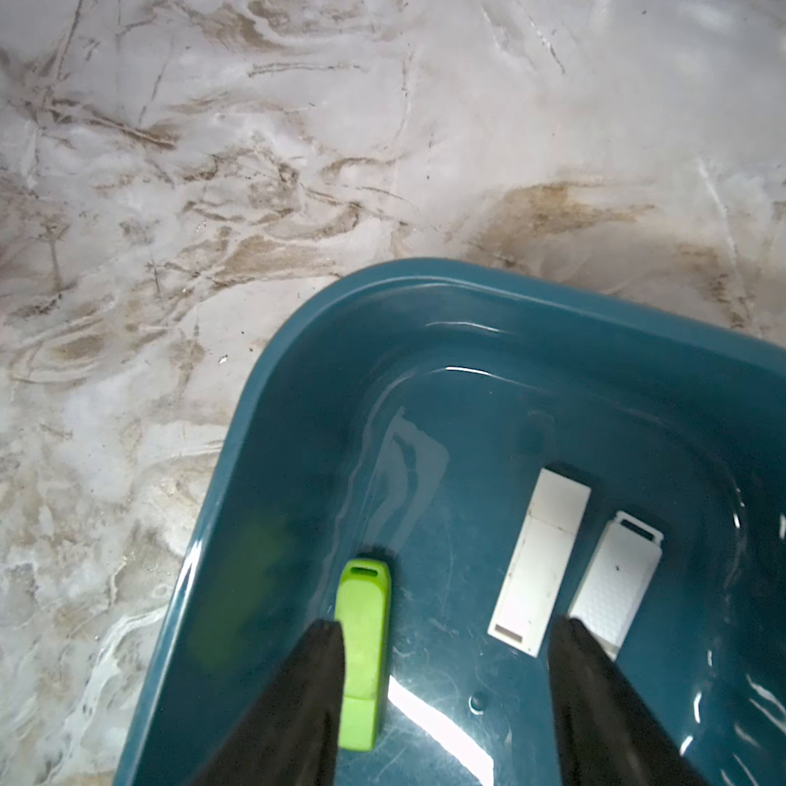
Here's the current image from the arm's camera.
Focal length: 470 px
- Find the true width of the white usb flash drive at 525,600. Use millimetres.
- 18 millimetres
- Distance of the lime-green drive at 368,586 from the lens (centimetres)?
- Estimated at 16.6 centimetres.
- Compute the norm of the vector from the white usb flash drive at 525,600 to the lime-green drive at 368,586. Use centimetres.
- ~5.5 centimetres
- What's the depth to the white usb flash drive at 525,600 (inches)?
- Roughly 6.2 inches.
